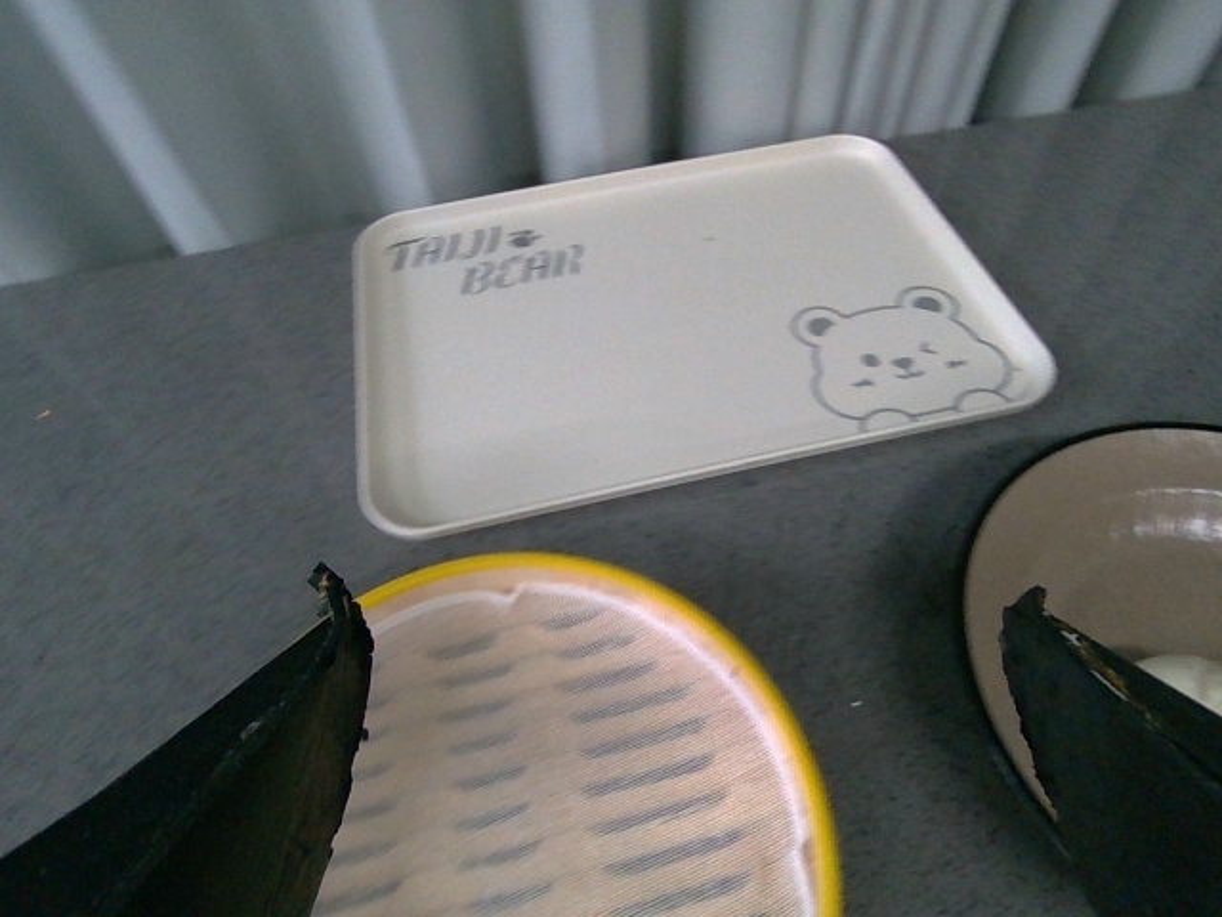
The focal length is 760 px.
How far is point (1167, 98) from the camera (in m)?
0.588
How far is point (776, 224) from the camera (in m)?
0.541
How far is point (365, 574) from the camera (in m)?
0.376
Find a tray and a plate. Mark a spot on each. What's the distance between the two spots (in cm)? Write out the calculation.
Tray: at (652, 316), depth ≈ 48.7 cm
Plate: at (1110, 524), depth ≈ 33.3 cm
Difference in the image plane ≈ 22.9 cm
Depth difference = 48.7 - 33.3 = 15.4 cm
Total distance = √(difference in the image plane² + depth difference²) = √(22.9² + 15.4²) = 27.6 cm
